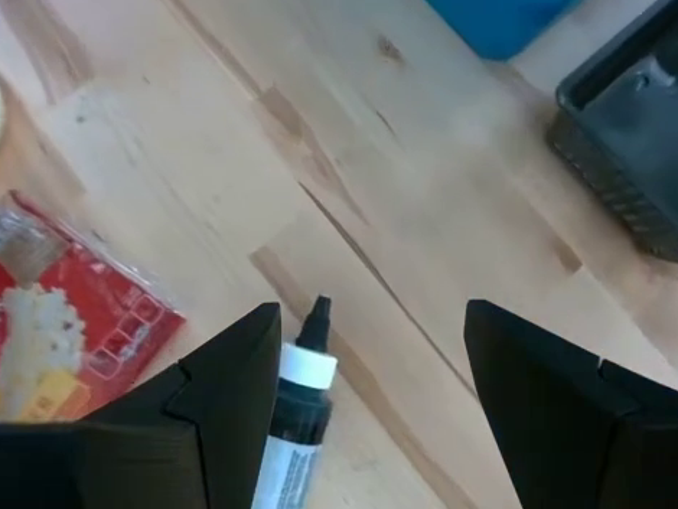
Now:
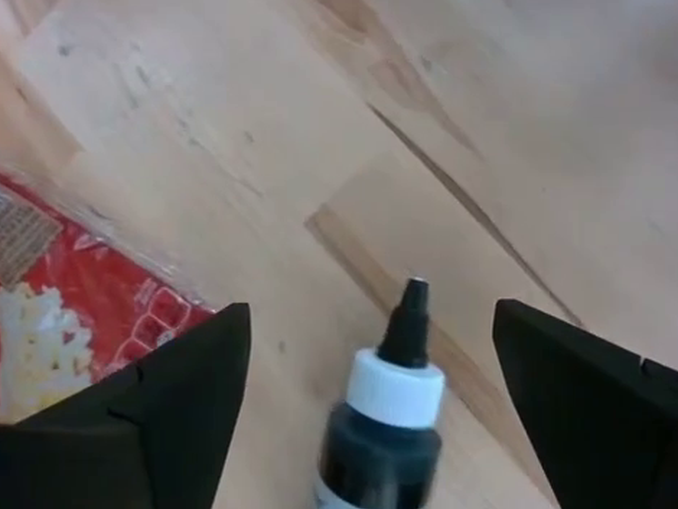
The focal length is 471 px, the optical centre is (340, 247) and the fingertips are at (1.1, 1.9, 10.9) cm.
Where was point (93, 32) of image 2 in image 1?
[105, 110]
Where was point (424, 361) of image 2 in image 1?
[325, 347]
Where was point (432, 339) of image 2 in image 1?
[330, 339]
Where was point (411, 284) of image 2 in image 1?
[320, 299]
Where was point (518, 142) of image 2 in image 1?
[392, 217]
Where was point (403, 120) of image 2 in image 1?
[321, 196]
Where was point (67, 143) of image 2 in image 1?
[75, 186]
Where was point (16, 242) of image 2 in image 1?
[33, 253]
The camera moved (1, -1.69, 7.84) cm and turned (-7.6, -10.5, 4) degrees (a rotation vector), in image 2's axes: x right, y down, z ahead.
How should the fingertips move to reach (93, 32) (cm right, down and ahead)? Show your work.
Same point in image 1: (105, 110)
Lens distortion: small
Corrected for the turn = (105, 110) rotated by (7.6, 10.5, -4) degrees = (186, 66)
Parallax in x = 186 − 93 = 93 px
Pixels from centre = 186 − 340 = -154 px
Depth = (focal length × move right − pixels from centre × move ahead) / parallax = (471 × 1 − (-154) × 7.84) / 93 = (471 − (-1207.36)) / 93 = 1678.36 / 93 = 18.0 cm
Right of the camera ≈ -9.5 cm
Down from the camera ≈ -8.4 cm
Offset = (right, down, depth) − fingertips = (-9.5, -8.4, 18.0) − (1.1, 1.9, 10.9) = (-10.6, -10.3, 7.1) cm
Between the fingers? no
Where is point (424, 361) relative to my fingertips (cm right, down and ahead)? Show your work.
Same point in image 1: (325, 347)
Lens distortion: small
Corrected for the turn = (325, 347) rotated by (7.6, 10.5, -4) degrees = (416, 282)
Parallax in y = 282 − 361 = -79 px
Pixels from centre = 282 − 247 = 35 px
Depth = (focal length × move down − pixels from centre × move ahead) / parallax = (471 × (-1.69) − 35 × 7.84) / (-79) = (-795.99 − 274.4) / (-79) = -1070.39 / (-79) = 13.5 cm
Right of the camera = (x − centre x) × depth / focal length = (424 − 340) × 13.5 / 471 = 2.4 cm
Down from the camera = (y − centre y) × depth / focal length = (361 − 247) × 13.5 / 471 = 3.3 cm
Offset = (right, down, depth) − fingertips = (2.4, 3.3, 13.5) − (1.1, 1.9, 10.9) = (1.3, 1.4, 2.6) cm
Between the fingers? no
